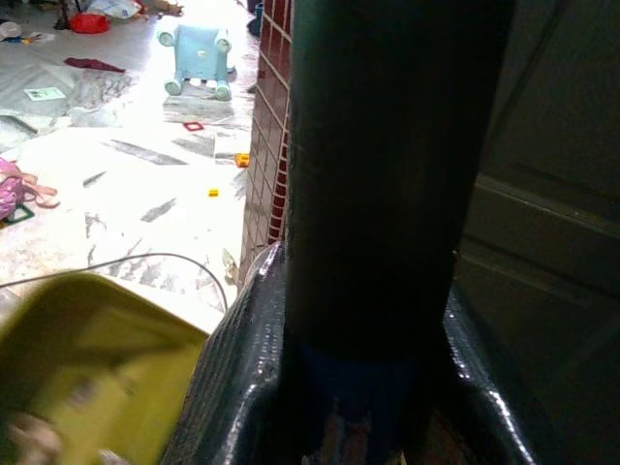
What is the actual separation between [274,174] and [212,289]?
63.5 centimetres

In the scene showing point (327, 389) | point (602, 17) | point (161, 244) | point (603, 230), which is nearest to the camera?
point (327, 389)

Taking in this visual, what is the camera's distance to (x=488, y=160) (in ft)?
1.56

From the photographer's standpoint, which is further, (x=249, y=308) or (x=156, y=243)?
(x=156, y=243)

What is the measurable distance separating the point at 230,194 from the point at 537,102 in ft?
3.71

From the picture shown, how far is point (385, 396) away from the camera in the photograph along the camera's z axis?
61mm

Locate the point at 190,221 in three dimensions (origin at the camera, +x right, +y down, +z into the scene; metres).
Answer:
(-0.388, -0.019, 1.272)

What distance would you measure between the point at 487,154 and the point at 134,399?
22.11 inches

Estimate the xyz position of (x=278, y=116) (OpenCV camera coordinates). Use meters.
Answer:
(-0.040, -0.137, 0.489)

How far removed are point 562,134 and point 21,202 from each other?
1.35m

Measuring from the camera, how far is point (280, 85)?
1.541ft

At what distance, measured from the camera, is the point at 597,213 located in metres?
0.46

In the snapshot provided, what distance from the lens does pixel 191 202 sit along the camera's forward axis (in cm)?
134.2

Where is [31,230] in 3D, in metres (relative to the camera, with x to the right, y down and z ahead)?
(-0.800, 0.008, 1.125)

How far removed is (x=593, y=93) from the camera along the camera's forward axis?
1.317 feet

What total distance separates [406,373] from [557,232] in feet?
1.71

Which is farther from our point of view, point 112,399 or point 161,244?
point 161,244

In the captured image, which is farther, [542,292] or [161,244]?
[161,244]

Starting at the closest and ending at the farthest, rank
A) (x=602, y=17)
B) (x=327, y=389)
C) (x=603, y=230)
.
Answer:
1. (x=327, y=389)
2. (x=602, y=17)
3. (x=603, y=230)

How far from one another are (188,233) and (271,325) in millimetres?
1220

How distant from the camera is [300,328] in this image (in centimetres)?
6.0

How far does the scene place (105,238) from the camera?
114.9 centimetres

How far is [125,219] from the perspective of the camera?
1224mm
